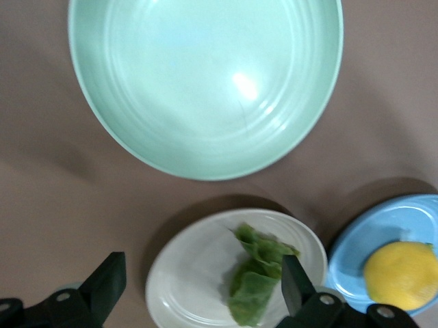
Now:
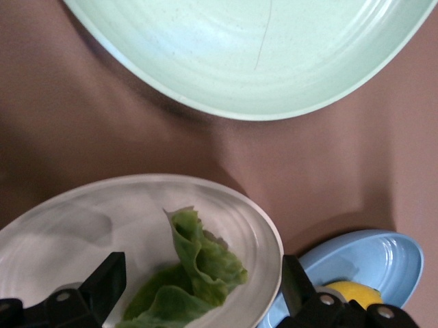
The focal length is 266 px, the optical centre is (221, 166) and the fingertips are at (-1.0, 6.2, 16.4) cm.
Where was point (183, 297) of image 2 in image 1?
[258, 277]
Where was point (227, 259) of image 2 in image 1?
[279, 248]
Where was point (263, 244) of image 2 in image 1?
[302, 232]
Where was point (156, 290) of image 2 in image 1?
[241, 276]
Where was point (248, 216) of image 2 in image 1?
[285, 220]
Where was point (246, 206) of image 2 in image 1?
[279, 216]
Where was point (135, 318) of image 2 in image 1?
[234, 295]
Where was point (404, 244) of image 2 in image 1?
[437, 201]
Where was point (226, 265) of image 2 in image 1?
[280, 252]
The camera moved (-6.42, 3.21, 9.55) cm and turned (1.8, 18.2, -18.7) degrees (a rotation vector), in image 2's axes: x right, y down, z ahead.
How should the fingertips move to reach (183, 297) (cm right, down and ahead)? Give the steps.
In image 1: (258, 277)
Lens distortion: small
With the camera's turn undone = (258, 277) rotated by (-1.8, -18.2, 18.7) degrees = (133, 282)
Shift in x = 133 - 183 = -50 px
Pixels from centre = 133 - 221 = -88 px
Depth = (focal length * move right - pixels from centre * move ahead) / shift = (266 * (-6.42) - (-88) * 9.55) / (-50) = (-1707.72 - (-840.4)) / (-50) = -867.32 / (-50) = 17.3 cm
Right of the camera = (x - centre x) * depth / focal length = (183 - 221) * 17.3 / 266 = -2.5 cm
Down from the camera = (y - centre y) * depth / focal length = (297 - 166) * 17.3 / 266 = 8.5 cm
Offset = (right, down, depth) - fingertips = (-2.5, 8.5, 17.3) - (-1.0, 6.2, 16.4) = (-1.5, 2.3, 0.9) cm
Between the fingers? no
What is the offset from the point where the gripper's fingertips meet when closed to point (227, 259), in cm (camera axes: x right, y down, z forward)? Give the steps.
In image 1: (279, 248)
Lens distortion: small
With the camera's turn undone = (279, 248) rotated by (-1.8, -18.2, 18.7) degrees = (164, 258)
Shift in x = 164 - 227 = -63 px
Pixels from centre = 164 - 221 = -57 px
Depth = (focal length * move right - pixels from centre * move ahead) / shift = (266 * (-6.42) - (-57) * 9.55) / (-63) = (-1707.72 - (-544.35)) / (-63) = -1163.37 / (-63) = 18.5 cm
Right of the camera = (x - centre x) * depth / focal length = (227 - 221) * 18.5 / 266 = 0.4 cm
Down from the camera = (y - centre y) * depth / focal length = (259 - 166) * 18.5 / 266 = 6.5 cm
Offset = (right, down, depth) - fingertips = (0.4, 6.5, 18.5) - (-1.0, 6.2, 16.4) = (1.4, 0.3, 2.1) cm
Between the fingers? no
